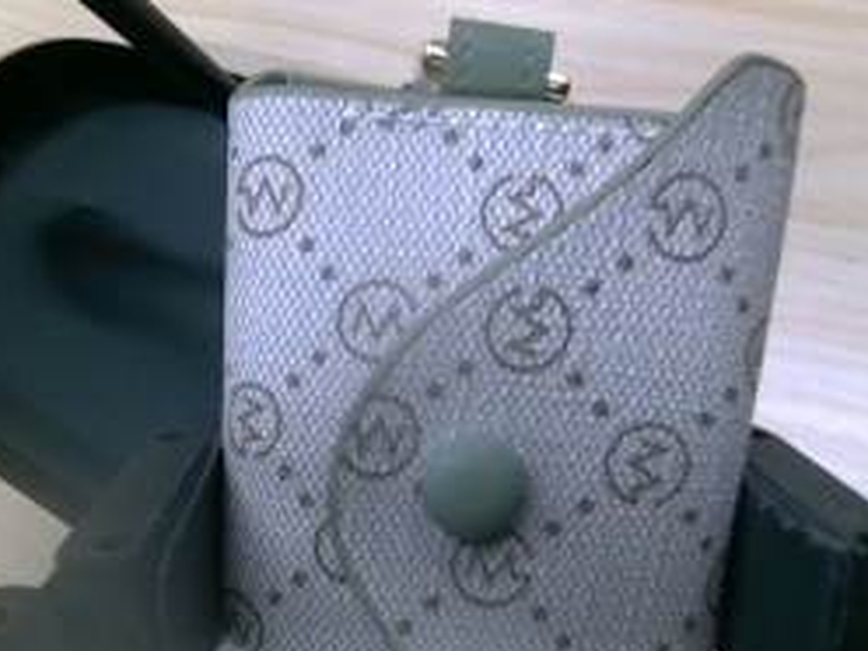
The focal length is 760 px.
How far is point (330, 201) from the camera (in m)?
0.073
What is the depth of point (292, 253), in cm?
7.5
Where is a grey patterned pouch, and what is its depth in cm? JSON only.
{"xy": [502, 474], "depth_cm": 7.4}
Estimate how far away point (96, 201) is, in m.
0.294
